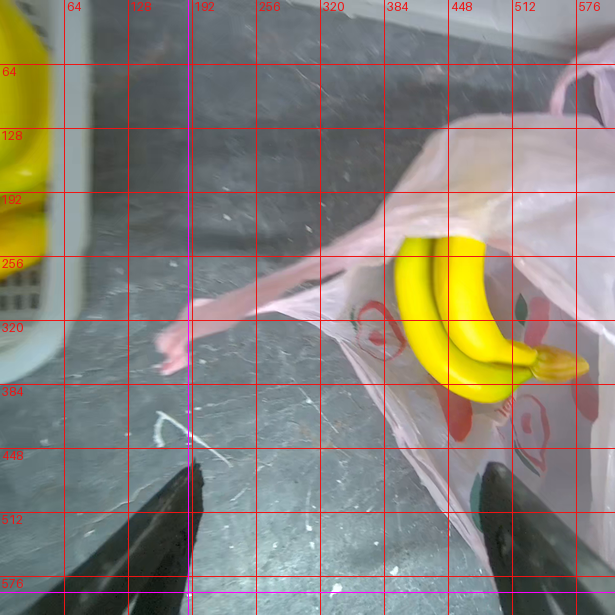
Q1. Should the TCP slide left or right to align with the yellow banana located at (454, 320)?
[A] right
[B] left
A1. A

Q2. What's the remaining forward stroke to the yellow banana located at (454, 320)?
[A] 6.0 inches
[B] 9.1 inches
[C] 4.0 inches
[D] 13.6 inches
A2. A

